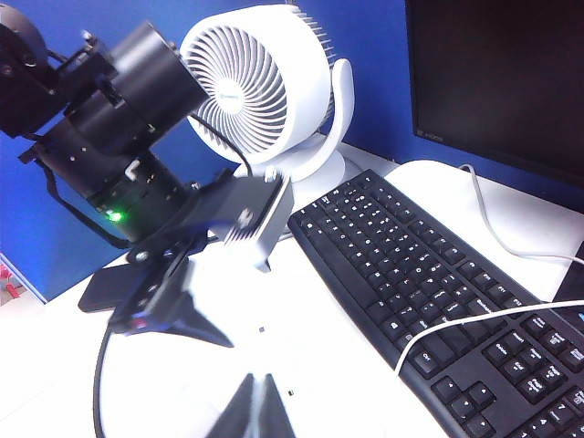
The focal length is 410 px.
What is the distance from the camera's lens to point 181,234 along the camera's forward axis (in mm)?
288

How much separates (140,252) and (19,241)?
1.197ft

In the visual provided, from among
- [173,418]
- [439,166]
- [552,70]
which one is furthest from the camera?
[439,166]

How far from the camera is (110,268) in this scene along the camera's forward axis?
0.607 metres

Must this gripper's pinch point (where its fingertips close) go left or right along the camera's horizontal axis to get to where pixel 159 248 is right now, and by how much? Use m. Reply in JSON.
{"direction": "left", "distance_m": 0.089}

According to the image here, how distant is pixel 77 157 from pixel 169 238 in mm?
78

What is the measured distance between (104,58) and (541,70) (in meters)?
0.315

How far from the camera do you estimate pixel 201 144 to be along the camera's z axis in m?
0.713

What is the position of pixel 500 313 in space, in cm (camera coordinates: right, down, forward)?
(16.7, 7.9, 34.2)

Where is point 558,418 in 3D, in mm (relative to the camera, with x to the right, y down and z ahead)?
(202, 155, 319)

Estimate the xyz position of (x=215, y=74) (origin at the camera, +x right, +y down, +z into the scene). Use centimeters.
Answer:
(-10.6, -18.6, 54.0)

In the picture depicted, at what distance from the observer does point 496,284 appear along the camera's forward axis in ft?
1.358

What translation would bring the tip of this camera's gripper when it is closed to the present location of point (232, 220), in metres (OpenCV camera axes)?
(-0.032, -0.035, 0.167)

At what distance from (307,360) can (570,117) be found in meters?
0.328

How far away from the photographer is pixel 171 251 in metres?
0.296

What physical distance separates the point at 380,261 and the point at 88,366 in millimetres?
370

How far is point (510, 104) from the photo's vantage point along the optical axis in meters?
0.358

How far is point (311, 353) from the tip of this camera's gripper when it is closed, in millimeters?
367

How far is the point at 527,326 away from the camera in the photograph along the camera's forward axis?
37.1cm

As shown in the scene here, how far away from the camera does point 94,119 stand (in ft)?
0.861

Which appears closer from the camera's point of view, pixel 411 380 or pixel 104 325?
pixel 411 380

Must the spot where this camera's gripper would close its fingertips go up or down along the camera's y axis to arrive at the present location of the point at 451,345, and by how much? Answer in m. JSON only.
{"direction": "down", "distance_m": 0.080}

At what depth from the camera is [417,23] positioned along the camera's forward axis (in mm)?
379

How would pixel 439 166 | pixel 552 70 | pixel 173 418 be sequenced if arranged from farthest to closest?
pixel 439 166, pixel 173 418, pixel 552 70

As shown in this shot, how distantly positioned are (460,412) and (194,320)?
0.753ft

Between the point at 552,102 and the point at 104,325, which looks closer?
the point at 552,102

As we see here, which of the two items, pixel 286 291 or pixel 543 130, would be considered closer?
pixel 543 130
